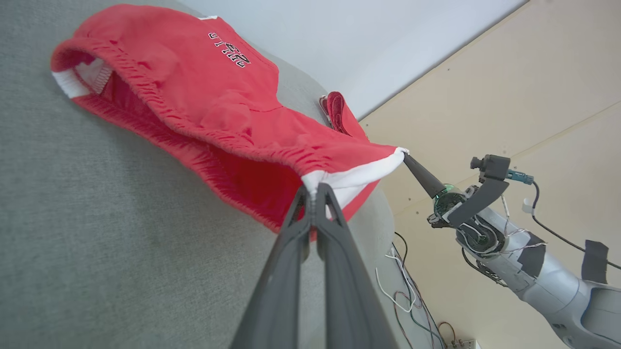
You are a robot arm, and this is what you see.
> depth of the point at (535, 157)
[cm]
90.1 cm
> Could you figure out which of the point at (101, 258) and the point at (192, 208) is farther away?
the point at (192, 208)
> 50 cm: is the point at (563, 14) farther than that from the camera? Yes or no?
yes
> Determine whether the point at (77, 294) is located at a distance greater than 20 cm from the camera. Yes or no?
no
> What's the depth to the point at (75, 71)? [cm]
15.7 cm
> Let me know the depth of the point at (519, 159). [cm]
93.1 cm
